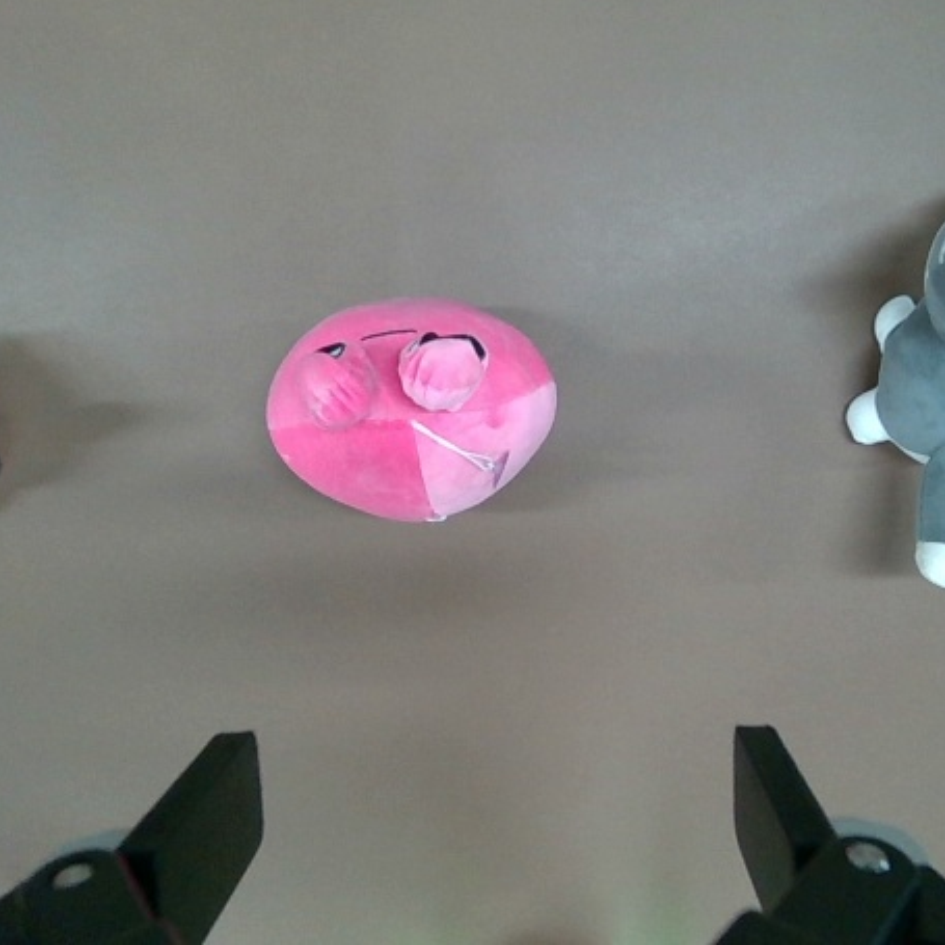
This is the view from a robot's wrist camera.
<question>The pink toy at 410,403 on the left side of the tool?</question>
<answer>yes</answer>
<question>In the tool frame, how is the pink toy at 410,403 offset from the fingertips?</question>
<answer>6.8 cm left, then 5.1 cm up, then 31.1 cm forward</answer>
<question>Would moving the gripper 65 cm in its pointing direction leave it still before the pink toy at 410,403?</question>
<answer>no</answer>
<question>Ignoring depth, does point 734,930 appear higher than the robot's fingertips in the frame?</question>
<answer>no</answer>
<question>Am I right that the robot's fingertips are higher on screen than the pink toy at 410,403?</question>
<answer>no</answer>
